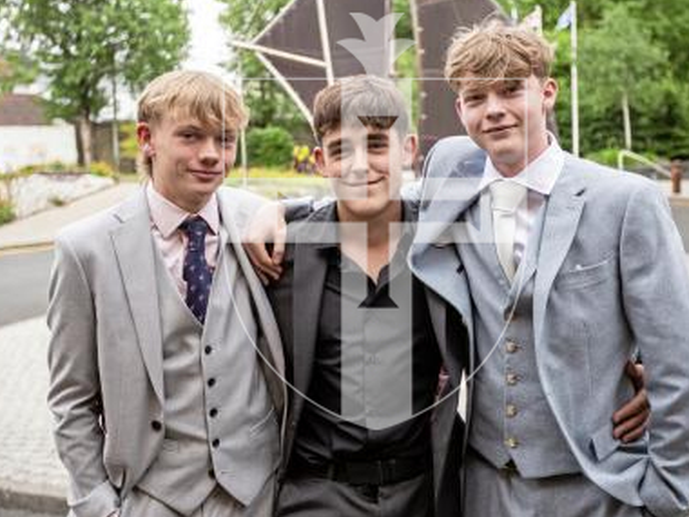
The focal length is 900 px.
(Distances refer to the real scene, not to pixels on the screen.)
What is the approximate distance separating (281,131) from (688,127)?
113ft

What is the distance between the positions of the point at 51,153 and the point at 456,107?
39.7m

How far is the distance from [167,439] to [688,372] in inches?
51.9

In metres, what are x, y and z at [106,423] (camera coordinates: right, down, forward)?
(-0.62, 0.43, 2.39)

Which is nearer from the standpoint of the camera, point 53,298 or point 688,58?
point 53,298

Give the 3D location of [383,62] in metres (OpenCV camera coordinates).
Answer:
(0.10, -0.49, 2.25)

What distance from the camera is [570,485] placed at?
7.15 feet

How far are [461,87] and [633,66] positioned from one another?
28.5m

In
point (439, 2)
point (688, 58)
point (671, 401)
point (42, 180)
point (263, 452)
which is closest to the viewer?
point (671, 401)

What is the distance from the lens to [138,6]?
1306cm

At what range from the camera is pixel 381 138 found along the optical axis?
81.7 inches

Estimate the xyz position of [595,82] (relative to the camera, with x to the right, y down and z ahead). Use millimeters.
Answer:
(6107, -4275, 21545)

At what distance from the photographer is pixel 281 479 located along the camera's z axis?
241cm

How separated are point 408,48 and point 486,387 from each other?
877 mm

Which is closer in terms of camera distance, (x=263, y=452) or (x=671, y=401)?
(x=671, y=401)

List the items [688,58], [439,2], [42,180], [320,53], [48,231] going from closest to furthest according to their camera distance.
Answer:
[439,2] < [320,53] < [48,231] < [42,180] < [688,58]

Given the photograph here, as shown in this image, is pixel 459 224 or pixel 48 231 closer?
pixel 459 224

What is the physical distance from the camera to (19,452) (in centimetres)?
541

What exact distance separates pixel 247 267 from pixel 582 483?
0.98 metres

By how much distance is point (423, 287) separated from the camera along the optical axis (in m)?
2.18

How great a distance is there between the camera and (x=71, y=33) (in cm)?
2255

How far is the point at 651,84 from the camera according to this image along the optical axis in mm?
29514

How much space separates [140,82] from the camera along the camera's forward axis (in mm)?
3999
